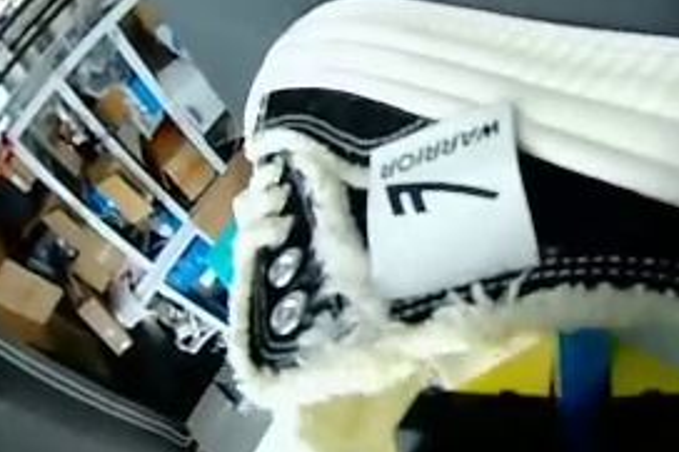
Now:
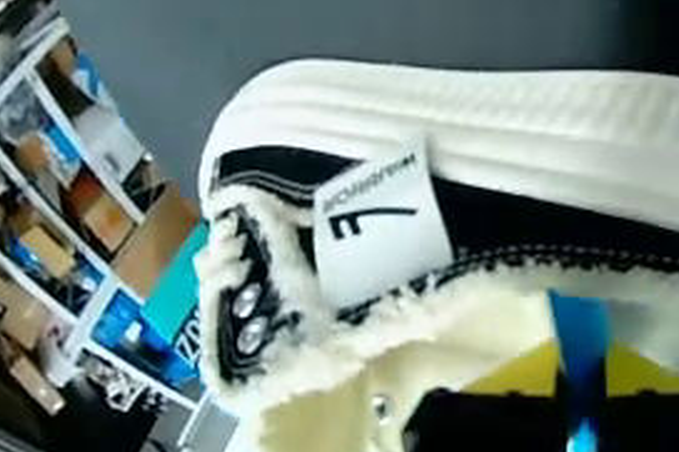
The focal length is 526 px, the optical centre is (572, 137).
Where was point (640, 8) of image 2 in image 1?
out of view
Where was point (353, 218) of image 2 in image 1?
[417, 191]
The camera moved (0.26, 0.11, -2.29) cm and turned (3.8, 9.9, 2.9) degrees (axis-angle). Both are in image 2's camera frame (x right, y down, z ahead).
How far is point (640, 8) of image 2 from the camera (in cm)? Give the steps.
In image 1: out of view, so can't triangulate
Depth by eye ≈ 10.8 cm
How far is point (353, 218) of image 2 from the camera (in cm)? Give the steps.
In image 1: (417, 191)
Lens distortion: too large to triangulate
Depth by eye ≈ 11.9 cm
